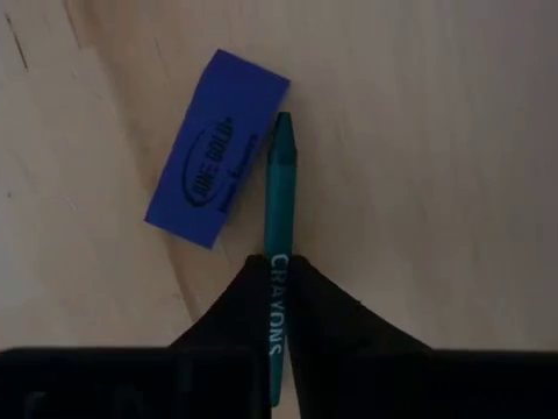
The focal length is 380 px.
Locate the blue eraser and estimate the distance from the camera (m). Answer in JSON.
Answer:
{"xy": [219, 148], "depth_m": 0.083}

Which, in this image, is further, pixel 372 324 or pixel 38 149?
pixel 38 149

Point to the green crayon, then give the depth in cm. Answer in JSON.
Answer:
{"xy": [277, 198], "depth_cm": 8.7}

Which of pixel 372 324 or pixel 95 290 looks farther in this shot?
pixel 95 290

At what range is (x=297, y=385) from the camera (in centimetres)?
8.9

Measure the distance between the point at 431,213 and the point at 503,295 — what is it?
0.100ft

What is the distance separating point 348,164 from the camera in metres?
0.094

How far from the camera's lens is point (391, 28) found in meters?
0.087

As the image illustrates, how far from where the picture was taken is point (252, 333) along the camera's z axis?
0.207 ft

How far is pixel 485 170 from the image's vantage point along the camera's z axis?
0.095 metres

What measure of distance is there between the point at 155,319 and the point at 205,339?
0.160 ft

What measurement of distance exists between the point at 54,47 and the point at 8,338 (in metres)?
0.085

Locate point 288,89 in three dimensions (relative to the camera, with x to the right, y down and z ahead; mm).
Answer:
(2, -28, 90)

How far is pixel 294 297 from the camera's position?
86mm

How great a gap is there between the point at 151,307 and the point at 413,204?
2.94 inches

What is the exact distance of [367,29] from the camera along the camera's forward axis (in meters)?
0.087

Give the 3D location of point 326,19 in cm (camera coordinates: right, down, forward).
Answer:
(1.0, -4.3, 8.6)

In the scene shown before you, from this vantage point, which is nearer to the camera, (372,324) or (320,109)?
(372,324)

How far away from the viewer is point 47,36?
0.086 m
